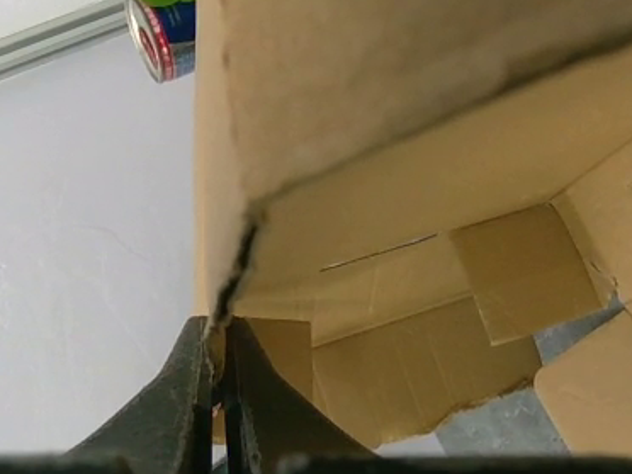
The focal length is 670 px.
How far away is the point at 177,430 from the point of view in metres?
0.084

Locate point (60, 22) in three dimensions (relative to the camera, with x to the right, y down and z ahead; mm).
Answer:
(-278, -233, 696)

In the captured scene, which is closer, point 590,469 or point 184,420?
point 590,469

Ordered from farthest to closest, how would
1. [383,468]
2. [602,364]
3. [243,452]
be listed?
[602,364], [243,452], [383,468]

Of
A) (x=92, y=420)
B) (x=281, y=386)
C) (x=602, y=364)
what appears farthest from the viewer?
(x=92, y=420)

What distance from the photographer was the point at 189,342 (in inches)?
4.96

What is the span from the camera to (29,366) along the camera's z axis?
626 millimetres

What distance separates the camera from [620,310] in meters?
0.314

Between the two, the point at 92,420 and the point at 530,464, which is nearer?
the point at 530,464

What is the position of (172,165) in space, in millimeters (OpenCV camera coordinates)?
(-157, -77, 712)

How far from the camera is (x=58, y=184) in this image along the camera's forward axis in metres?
0.679

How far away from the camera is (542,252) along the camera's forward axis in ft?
1.023

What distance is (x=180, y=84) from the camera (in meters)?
0.736

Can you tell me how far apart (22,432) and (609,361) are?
1.720 feet

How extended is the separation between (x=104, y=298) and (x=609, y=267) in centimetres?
49.5

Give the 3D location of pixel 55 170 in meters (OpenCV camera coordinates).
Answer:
(-0.278, -0.071, 0.682)

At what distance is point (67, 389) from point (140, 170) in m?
0.242

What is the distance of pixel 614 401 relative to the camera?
0.324m

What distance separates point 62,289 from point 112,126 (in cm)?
18.7

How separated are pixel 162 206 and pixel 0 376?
23.8 cm

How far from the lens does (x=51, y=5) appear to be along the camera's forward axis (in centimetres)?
66.9

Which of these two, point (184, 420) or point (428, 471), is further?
point (184, 420)

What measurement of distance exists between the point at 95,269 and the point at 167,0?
1.249ft
